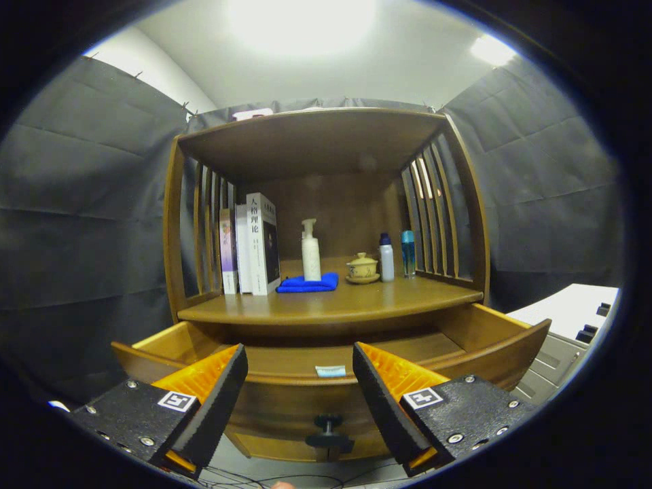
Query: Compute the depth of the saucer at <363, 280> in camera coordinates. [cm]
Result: 54.3 centimetres.
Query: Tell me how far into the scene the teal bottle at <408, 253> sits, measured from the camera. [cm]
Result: 58.6 centimetres.
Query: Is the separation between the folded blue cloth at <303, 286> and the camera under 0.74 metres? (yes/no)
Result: Yes.
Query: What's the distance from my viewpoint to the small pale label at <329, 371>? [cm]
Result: 29.7 centimetres.
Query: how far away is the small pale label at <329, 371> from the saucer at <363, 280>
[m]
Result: 0.289 metres.
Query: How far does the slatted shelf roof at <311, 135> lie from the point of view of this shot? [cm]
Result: 41.5 centimetres.
